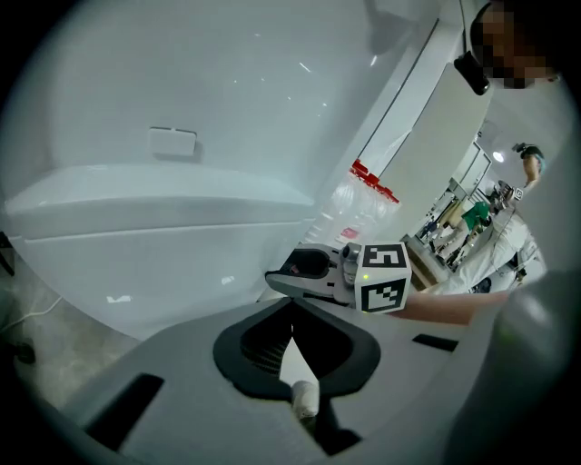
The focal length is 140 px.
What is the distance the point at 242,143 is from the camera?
8.8 centimetres

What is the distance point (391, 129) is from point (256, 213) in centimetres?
132.0

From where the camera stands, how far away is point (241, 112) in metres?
0.07

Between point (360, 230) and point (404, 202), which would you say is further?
point (404, 202)

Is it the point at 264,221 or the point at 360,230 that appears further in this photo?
the point at 360,230

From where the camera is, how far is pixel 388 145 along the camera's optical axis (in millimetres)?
823

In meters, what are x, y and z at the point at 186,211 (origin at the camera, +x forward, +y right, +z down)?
(0.069, -0.061, -0.011)

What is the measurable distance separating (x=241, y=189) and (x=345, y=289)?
16.0 centimetres

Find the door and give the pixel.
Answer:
(137, 262)

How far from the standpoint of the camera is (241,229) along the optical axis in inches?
4.12

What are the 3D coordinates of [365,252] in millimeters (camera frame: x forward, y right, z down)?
(171, 101, 29)

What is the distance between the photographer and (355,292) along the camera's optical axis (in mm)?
133

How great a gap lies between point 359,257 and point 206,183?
0.18 m

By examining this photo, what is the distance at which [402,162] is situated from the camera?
768mm

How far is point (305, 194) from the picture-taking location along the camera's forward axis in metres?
0.14

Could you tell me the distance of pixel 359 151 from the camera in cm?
11.4

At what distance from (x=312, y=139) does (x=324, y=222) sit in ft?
1.18

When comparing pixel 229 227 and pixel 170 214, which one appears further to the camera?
pixel 229 227
